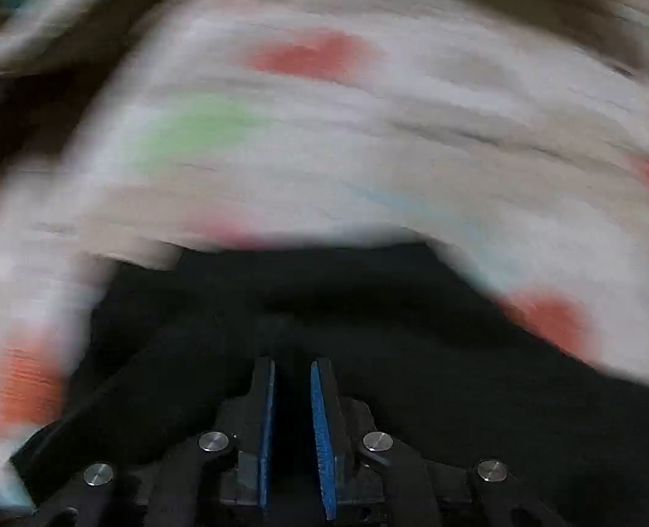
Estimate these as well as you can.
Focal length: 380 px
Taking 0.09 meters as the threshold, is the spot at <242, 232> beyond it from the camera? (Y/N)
Y.
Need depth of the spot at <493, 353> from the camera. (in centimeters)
Approximately 15.9 centimeters.
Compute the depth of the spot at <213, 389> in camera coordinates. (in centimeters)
Approximately 13.7 centimeters.
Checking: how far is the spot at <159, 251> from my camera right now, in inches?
Approximately 8.2 inches.
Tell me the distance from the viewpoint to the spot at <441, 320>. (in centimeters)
Approximately 16.7 centimeters.
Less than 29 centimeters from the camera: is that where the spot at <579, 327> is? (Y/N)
Y.
